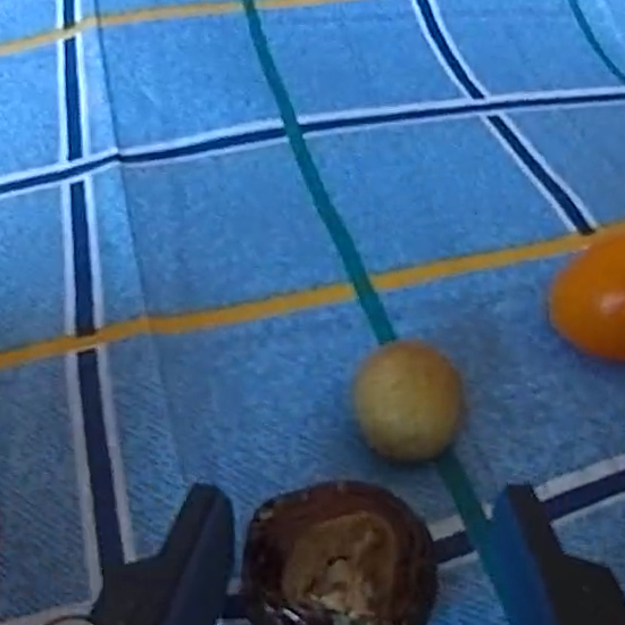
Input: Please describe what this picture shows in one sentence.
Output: A dark gripper is positioned around a dark brown, roundish object with a paler tan face, while a small yellowish ball-like object and a shiny orange item rest nearby on a blue checked cloth.
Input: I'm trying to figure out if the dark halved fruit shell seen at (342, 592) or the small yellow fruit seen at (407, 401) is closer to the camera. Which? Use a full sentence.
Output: Looking at the dark halved fruit shell seen at (342, 592) and the small yellow fruit seen at (407, 401), what sits nearer the lens is the dark halved fruit shell.
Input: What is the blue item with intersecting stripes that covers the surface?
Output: A checked cloth
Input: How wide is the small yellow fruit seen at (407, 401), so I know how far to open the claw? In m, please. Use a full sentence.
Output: The breadth of the small yellow fruit seen at (407, 401) is about 0.025 m.
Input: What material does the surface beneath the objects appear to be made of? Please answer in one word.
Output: Fabric
